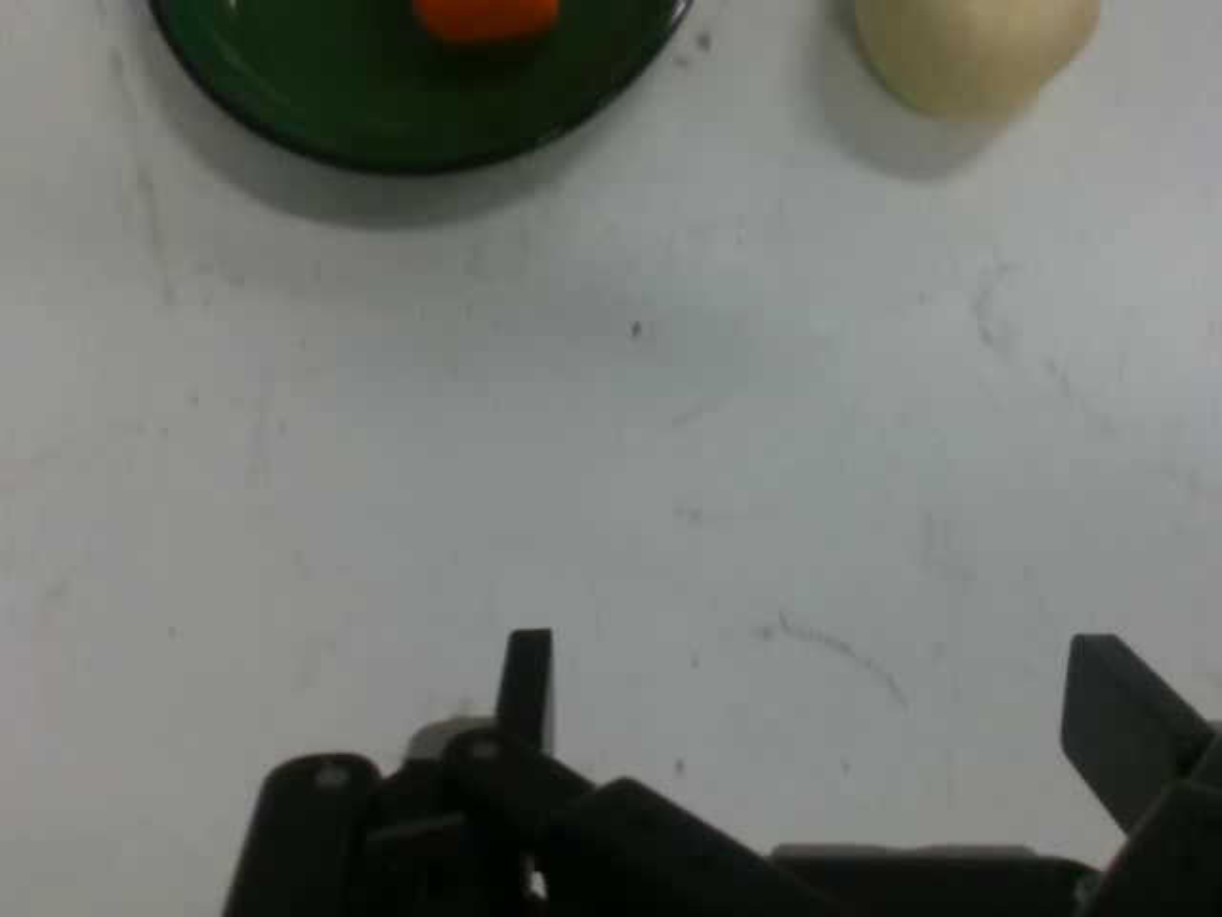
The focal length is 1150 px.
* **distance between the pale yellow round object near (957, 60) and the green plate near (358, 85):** 8.7in
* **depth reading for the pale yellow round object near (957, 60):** 15.1in
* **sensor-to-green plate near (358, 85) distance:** 17.7in
